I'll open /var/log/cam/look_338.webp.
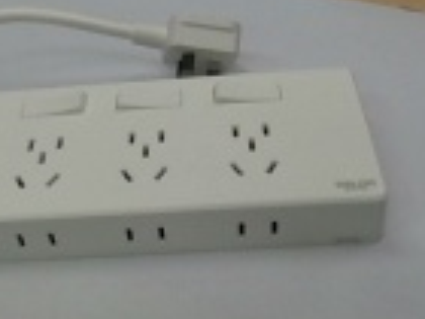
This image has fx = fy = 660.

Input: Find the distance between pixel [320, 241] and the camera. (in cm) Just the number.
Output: 26.0
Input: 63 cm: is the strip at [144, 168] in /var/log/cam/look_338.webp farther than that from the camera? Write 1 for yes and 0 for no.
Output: 0
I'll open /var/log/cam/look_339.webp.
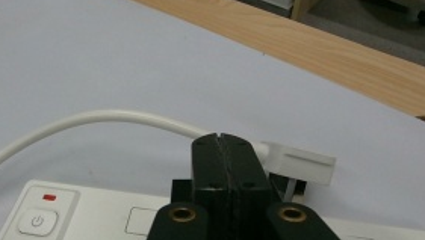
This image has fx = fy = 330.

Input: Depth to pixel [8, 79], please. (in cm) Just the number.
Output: 26.2
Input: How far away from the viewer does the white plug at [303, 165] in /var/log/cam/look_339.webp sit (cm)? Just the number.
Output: 17.3
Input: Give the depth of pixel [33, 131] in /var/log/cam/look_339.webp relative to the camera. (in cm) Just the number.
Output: 18.2
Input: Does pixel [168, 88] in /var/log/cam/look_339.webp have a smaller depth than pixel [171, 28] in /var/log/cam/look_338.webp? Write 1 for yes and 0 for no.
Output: 1
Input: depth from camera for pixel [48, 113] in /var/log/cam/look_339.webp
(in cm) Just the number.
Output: 23.6
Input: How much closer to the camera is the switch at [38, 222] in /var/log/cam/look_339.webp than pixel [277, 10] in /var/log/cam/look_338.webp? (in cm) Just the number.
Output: 24.8
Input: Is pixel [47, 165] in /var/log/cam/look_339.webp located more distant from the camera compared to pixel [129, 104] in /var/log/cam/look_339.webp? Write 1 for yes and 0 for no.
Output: 0
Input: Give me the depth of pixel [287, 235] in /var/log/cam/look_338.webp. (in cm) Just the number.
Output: 25.8
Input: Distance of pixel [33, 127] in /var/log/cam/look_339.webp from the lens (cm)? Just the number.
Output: 22.7
